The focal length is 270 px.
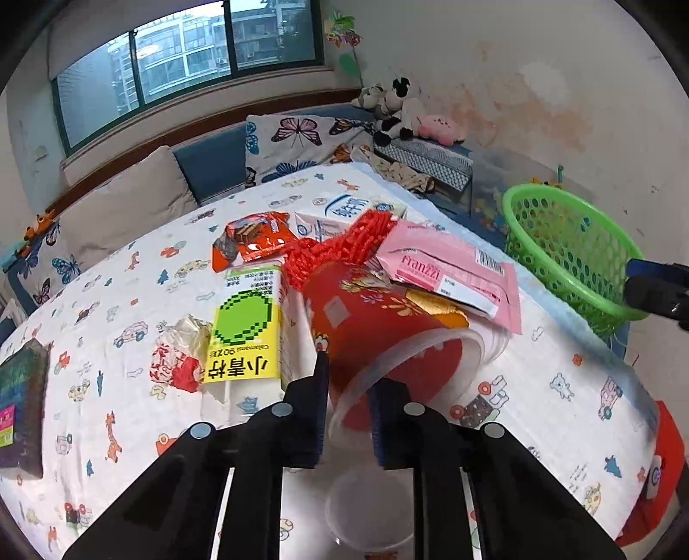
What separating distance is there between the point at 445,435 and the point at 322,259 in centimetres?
16.3

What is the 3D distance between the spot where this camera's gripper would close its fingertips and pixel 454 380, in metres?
0.071

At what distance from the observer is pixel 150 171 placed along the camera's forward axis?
0.738m

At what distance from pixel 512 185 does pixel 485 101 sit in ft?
1.634

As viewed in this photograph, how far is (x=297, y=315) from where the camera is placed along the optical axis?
230 mm

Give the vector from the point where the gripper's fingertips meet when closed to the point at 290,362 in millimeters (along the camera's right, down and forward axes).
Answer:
(-38, 16, 57)

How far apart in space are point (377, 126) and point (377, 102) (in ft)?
0.453

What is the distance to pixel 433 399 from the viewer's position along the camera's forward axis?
0.147m

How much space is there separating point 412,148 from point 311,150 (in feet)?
1.464

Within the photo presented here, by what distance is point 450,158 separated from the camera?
2.927 feet

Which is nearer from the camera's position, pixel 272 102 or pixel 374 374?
pixel 374 374

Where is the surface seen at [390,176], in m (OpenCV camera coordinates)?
(0.187, -0.467, 0.980)

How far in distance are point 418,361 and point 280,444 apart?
0.090 metres

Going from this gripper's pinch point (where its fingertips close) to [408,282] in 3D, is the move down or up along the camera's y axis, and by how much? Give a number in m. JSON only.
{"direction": "up", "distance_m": 0.042}

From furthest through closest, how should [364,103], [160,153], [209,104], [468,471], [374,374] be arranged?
[209,104]
[364,103]
[160,153]
[374,374]
[468,471]

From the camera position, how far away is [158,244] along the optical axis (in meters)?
0.348

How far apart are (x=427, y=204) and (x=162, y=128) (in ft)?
5.747

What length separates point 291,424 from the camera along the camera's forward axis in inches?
2.90

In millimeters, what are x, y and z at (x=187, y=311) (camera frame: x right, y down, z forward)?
(-161, 19, 241)

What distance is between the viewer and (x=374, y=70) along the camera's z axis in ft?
3.760

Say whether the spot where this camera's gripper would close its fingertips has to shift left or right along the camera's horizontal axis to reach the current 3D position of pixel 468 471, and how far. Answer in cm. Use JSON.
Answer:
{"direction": "right", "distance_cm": 3.9}

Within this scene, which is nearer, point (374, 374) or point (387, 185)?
point (374, 374)

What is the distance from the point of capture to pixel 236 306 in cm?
18.0

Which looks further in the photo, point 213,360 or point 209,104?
point 209,104

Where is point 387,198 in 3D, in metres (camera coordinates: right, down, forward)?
(0.066, -0.141, 0.374)

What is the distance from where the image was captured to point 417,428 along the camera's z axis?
2.76 inches

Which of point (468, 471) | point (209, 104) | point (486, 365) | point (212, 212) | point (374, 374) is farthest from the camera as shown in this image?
point (209, 104)
